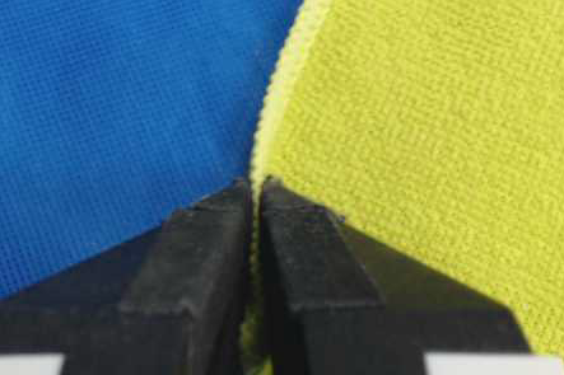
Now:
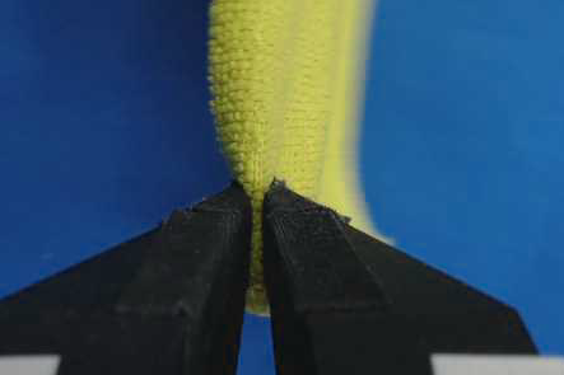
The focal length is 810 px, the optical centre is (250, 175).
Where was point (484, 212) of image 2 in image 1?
out of view
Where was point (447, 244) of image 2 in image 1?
out of view
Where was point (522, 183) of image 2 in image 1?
out of view
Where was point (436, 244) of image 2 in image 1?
out of view
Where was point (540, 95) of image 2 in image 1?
out of view
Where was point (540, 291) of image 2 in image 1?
out of view
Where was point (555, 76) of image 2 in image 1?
out of view
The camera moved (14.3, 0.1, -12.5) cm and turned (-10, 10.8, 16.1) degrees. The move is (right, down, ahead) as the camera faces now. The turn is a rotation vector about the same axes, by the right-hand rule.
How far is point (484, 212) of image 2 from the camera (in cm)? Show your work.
Match in image 1: out of view, so can't triangulate
Depth ≈ 24.6 cm
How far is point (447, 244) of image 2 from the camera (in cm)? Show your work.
Match in image 1: out of view, so can't triangulate
Depth ≈ 24.3 cm
